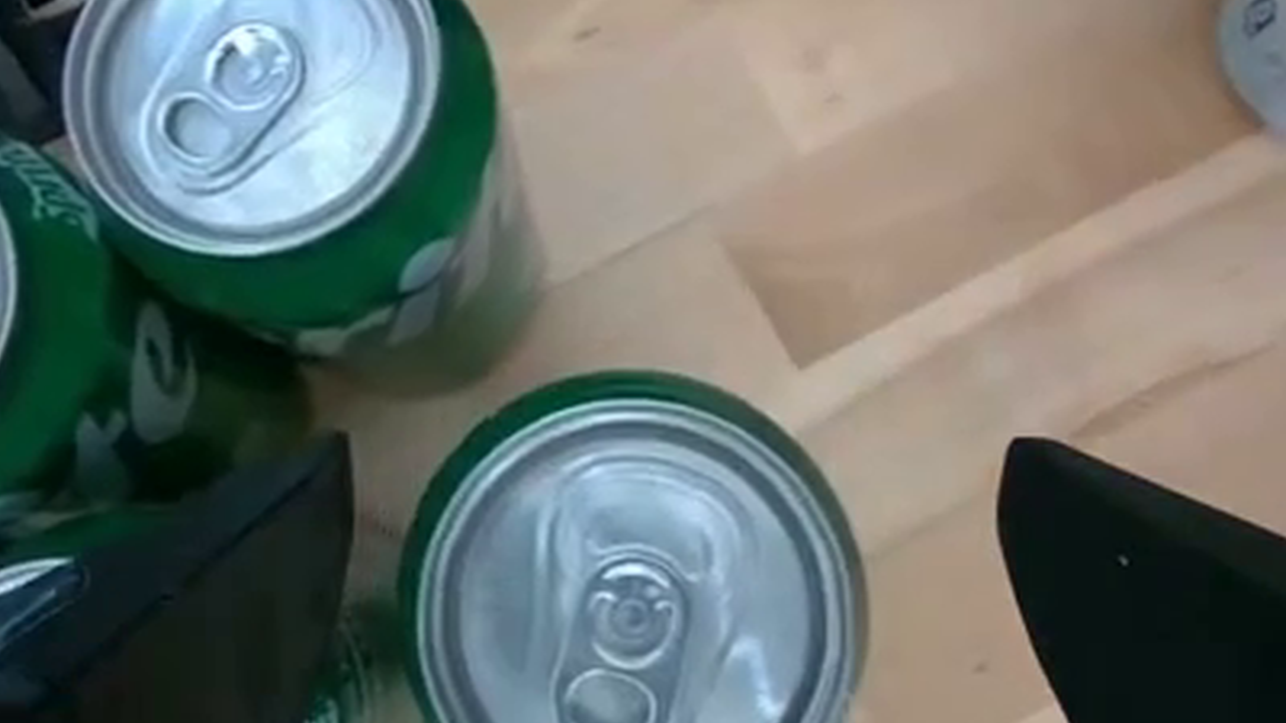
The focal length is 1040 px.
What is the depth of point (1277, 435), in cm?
24.8
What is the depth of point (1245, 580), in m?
0.072
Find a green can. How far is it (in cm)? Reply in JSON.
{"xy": [278, 81], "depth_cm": 14.9}
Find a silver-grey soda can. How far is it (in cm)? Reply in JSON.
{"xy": [628, 583], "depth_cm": 14.2}
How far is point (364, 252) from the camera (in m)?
0.152
